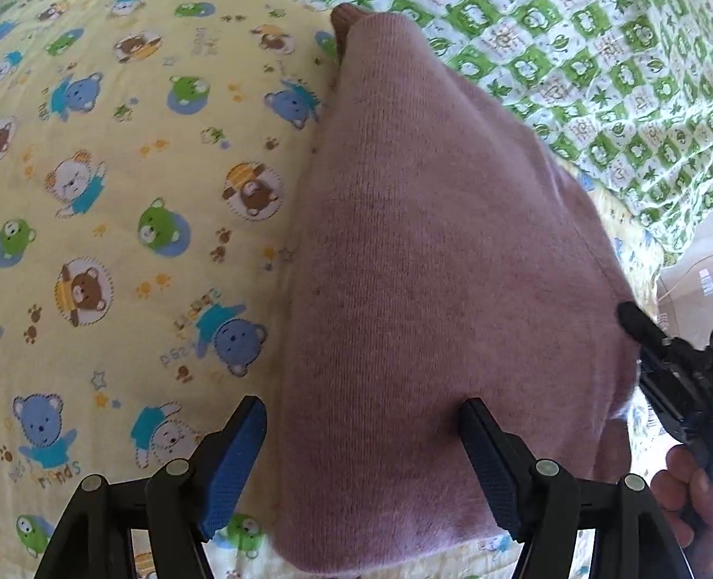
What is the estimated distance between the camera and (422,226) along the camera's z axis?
128 millimetres

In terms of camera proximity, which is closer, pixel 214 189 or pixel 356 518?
pixel 356 518

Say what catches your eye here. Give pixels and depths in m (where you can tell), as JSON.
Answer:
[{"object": "folded mauve knit garment", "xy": [423, 277], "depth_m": 0.124}, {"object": "yellow bear-print sheet", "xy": [77, 224]}]

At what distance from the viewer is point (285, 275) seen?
0.184 meters

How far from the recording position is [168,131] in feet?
0.481

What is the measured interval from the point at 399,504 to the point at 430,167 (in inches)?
5.58

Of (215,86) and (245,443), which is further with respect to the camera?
(215,86)

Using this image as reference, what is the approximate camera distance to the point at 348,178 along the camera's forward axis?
125 mm

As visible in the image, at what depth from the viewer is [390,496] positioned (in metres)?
0.104

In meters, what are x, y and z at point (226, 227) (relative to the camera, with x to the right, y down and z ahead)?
(-0.071, -0.035, 0.168)

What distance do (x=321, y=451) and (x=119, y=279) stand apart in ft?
0.418

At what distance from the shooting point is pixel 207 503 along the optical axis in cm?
5.9

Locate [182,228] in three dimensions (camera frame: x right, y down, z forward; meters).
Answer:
(-0.091, -0.033, 0.154)

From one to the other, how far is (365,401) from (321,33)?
0.269 meters

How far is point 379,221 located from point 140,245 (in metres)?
0.120

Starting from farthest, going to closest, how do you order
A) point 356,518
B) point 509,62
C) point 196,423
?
1. point 509,62
2. point 196,423
3. point 356,518

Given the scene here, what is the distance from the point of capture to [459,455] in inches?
4.59

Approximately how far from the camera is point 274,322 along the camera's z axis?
0.177 metres
